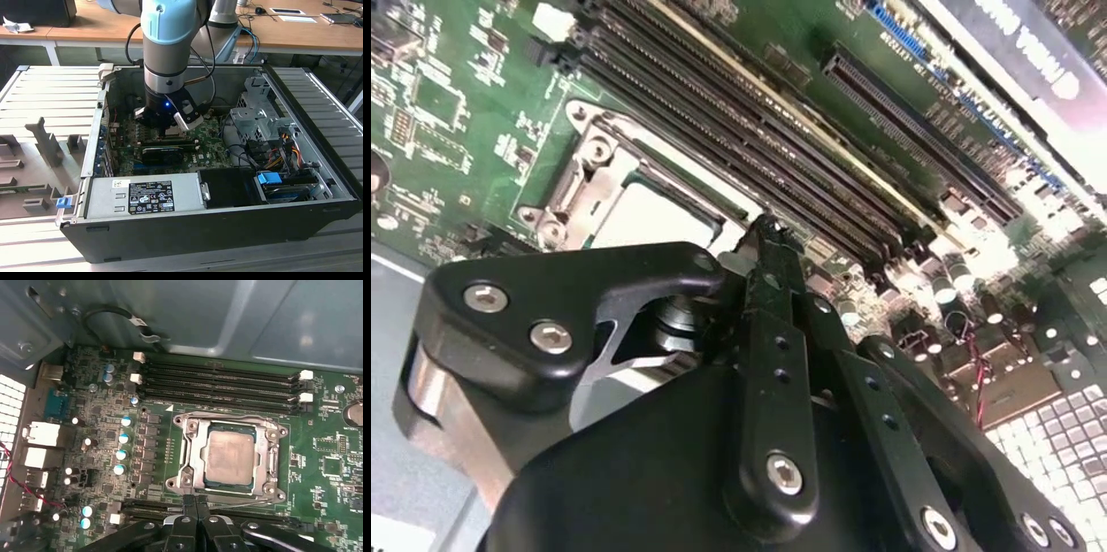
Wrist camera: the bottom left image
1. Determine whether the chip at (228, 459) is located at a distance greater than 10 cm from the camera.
Yes
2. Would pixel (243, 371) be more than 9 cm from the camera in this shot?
Yes
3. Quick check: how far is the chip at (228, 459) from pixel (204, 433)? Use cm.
I'd say 2.9 cm.
